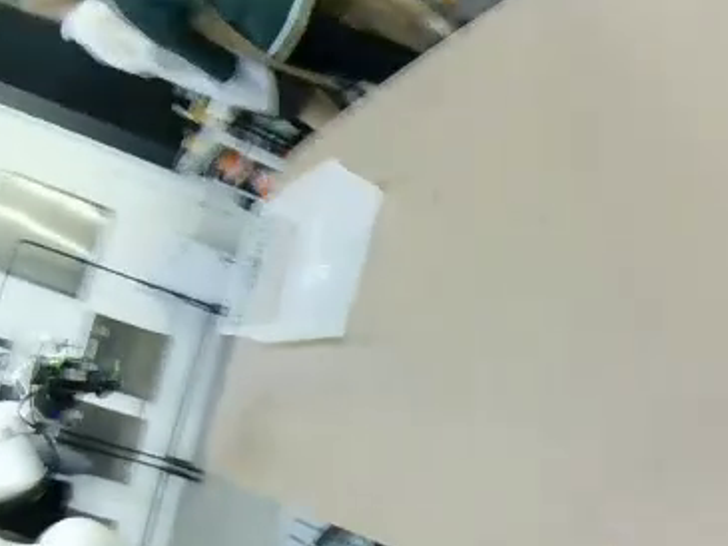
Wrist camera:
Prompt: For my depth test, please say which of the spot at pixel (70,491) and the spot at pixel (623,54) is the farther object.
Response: The spot at pixel (70,491)

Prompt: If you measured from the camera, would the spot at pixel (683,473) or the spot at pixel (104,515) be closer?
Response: The spot at pixel (683,473)

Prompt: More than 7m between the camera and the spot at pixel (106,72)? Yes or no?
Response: No

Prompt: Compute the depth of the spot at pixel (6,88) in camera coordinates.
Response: 4.08m

